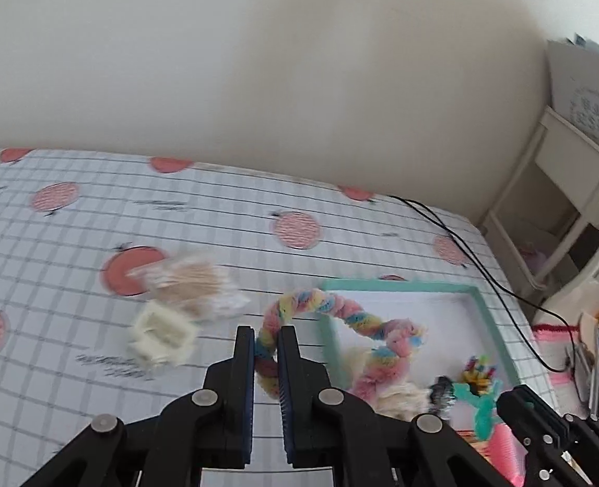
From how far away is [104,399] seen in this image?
19.2 centimetres

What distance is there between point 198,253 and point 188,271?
0.061m

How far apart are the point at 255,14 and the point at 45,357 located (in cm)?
47.9

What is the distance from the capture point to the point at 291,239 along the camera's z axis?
386mm

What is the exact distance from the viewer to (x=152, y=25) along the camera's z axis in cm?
35.0

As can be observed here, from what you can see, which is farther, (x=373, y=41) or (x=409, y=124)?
(x=409, y=124)

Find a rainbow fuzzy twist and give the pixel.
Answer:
(331, 312)

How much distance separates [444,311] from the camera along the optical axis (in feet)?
1.204

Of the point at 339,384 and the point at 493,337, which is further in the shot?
the point at 493,337

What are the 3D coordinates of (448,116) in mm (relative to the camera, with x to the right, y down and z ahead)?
(270, -224, 495)

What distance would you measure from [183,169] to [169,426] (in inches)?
16.58

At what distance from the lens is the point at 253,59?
41.2cm

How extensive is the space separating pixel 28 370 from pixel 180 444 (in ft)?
0.779

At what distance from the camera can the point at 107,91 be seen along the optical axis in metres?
0.400

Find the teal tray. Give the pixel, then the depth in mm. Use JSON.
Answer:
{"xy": [487, 321], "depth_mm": 350}

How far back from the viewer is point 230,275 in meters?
0.321

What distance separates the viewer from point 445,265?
1.454 ft

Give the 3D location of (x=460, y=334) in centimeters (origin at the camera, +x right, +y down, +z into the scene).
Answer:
(19.9, 10.8, 34.5)

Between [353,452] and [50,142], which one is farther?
[50,142]
